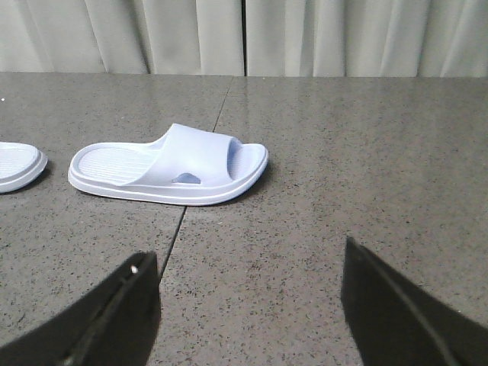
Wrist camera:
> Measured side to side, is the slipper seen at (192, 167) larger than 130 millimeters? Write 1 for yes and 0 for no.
0
